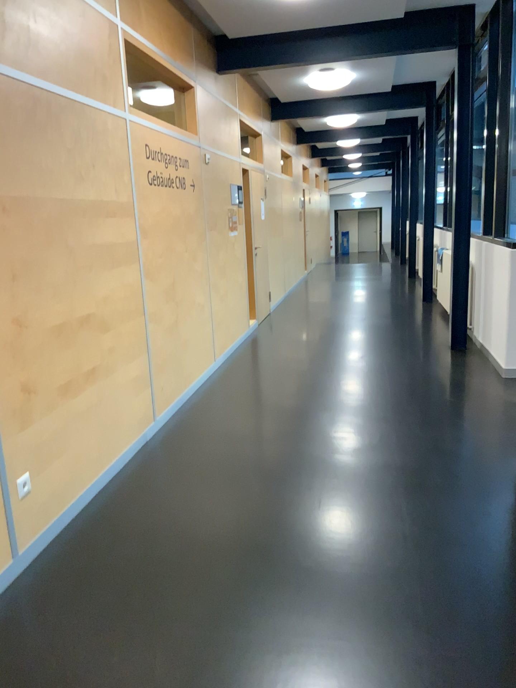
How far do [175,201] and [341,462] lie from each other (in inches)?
91.7

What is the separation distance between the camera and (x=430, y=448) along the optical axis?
3.47m

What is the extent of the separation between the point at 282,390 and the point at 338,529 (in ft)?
7.44

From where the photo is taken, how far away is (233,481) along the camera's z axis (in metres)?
3.19

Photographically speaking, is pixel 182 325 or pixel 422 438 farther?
pixel 182 325

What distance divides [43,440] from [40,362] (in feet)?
1.16

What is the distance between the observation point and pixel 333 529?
2631mm

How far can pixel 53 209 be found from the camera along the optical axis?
2.69 meters

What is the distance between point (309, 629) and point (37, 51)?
2685 mm

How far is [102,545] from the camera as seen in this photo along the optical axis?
2602 mm

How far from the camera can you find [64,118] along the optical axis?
2803 millimetres

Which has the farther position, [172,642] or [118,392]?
[118,392]

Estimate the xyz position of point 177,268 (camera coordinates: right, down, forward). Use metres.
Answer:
(-0.61, -0.52, 4.40)

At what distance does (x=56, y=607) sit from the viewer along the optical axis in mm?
2199

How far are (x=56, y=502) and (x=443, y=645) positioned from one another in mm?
1755

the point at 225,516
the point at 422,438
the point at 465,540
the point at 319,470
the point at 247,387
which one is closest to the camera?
the point at 465,540

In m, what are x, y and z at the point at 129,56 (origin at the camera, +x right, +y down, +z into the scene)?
(-0.83, -1.82, 3.72)

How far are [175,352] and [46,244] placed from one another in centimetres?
190

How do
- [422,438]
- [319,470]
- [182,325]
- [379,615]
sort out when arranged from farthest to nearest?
[182,325] > [422,438] > [319,470] > [379,615]

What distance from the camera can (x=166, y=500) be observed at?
3002 mm

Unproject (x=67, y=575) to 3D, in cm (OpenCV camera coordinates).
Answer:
(-79, 100, 240)

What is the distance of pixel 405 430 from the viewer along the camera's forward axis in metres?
3.79

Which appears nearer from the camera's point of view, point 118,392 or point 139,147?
point 118,392
